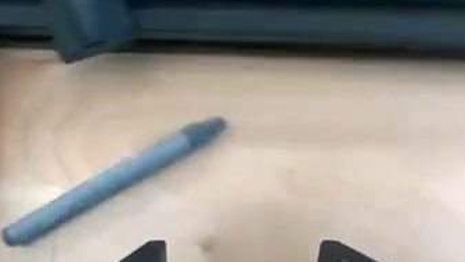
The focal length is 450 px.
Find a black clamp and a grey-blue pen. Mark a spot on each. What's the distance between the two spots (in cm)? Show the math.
Black clamp: at (92, 20), depth ~ 13.8 cm
Grey-blue pen: at (199, 133), depth ~ 15.6 cm
Difference across the image ~ 4.7 cm
Depth difference = 15.6 - 13.8 = 1.8 cm
Total distance = sqrt(difference across the image**2 + depth difference**2) = sqrt(4.7**2 + 1.8**2) = 5.0 cm
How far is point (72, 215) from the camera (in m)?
0.161
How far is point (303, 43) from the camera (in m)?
0.143
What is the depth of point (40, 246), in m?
0.164
